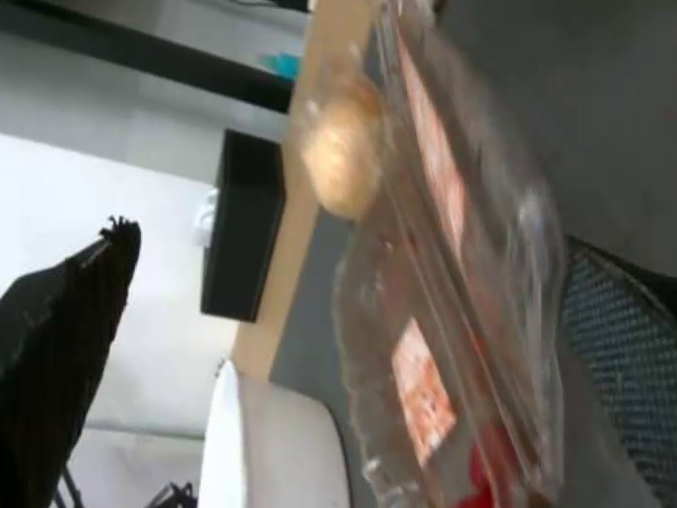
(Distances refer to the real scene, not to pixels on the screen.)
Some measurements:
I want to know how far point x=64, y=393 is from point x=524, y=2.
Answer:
The estimated distance from point x=524, y=2 to point x=64, y=393 is 9.4 inches.
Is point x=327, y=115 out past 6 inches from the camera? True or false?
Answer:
True.
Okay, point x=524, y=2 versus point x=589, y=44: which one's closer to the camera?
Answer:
Of point x=524, y=2 and point x=589, y=44, the shallower in depth is point x=589, y=44.
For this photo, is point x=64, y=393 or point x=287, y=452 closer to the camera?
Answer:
Looking at point x=64, y=393 and point x=287, y=452, the camera sits closer to point x=64, y=393.
